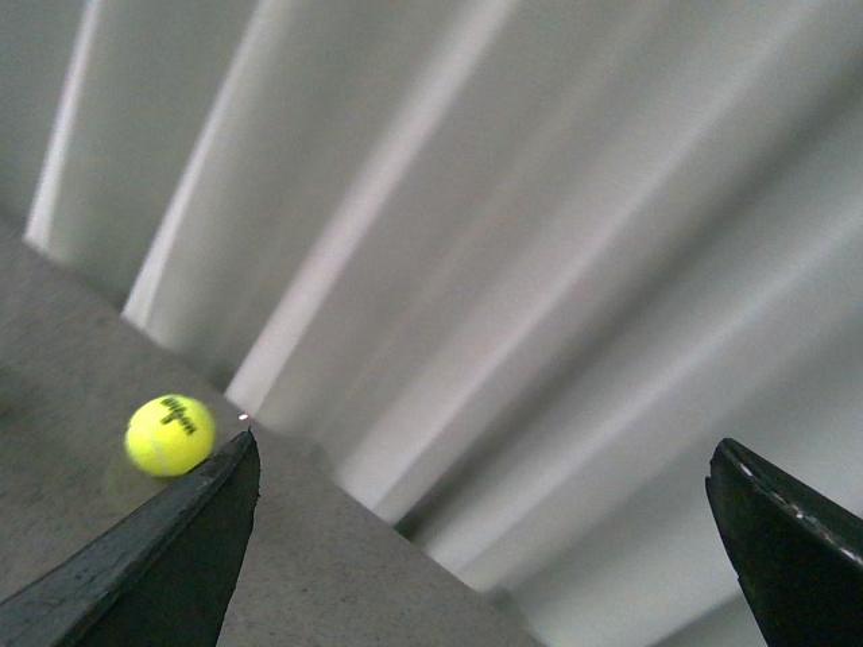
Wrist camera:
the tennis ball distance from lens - 45.2 cm
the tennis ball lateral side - left
